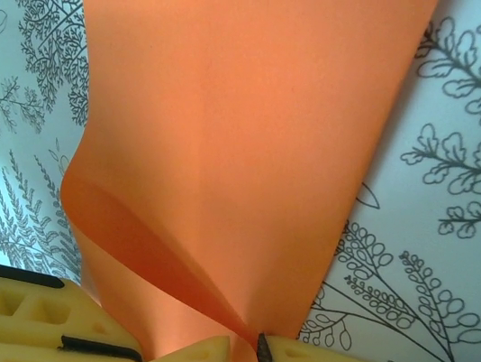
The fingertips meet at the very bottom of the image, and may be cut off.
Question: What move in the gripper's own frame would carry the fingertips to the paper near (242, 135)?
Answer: Left: 0.2 cm / up: 5.5 cm / forward: 0.9 cm

